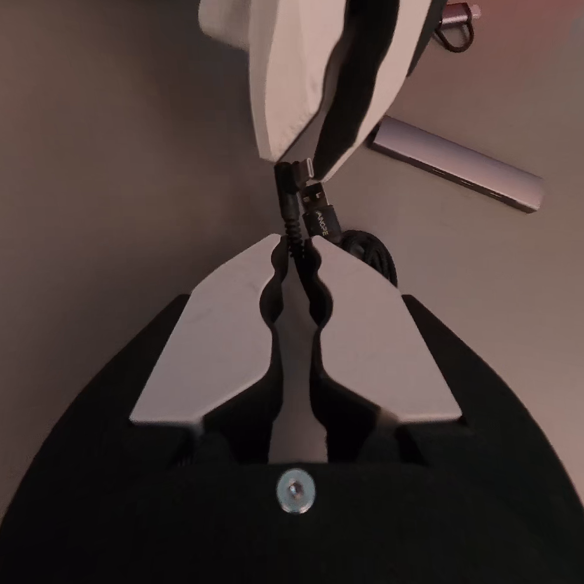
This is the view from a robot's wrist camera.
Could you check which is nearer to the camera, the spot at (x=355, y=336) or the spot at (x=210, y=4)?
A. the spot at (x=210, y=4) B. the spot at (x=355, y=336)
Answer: B.
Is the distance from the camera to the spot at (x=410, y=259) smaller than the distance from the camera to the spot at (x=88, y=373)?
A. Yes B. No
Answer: B.
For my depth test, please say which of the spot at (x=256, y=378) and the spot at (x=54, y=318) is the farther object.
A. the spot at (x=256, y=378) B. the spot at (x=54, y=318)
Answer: B.
